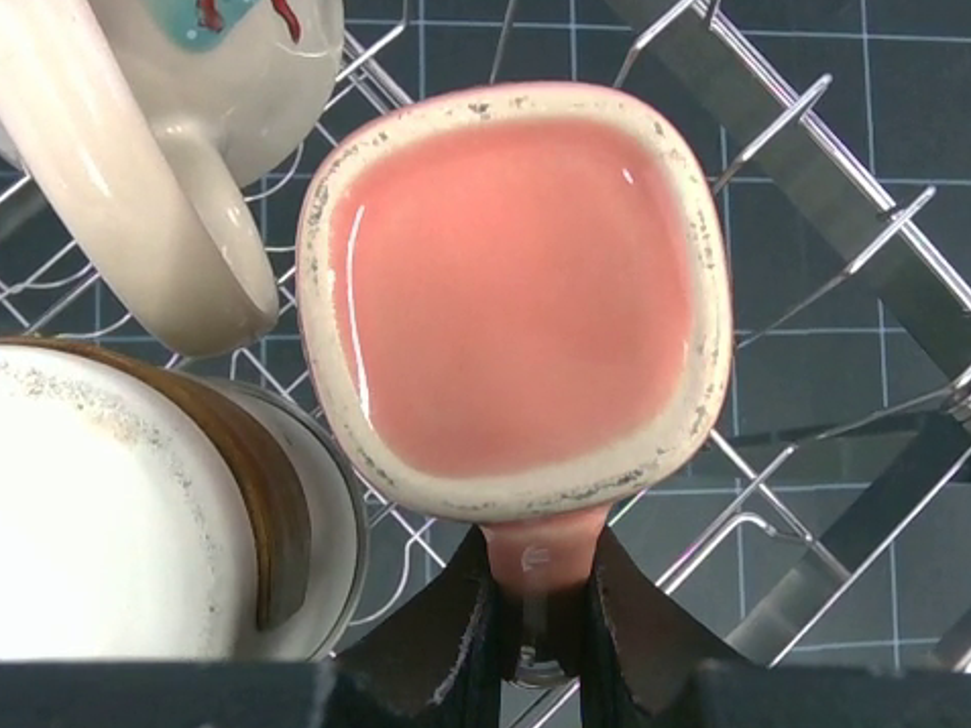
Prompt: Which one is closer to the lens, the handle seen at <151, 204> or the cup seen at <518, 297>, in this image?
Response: the cup

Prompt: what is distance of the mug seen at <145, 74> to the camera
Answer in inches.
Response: approximately 5.3 inches

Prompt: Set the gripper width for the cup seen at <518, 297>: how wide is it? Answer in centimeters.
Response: approximately 4.7 centimeters

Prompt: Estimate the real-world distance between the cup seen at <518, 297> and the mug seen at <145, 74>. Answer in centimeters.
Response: approximately 9.8 centimeters

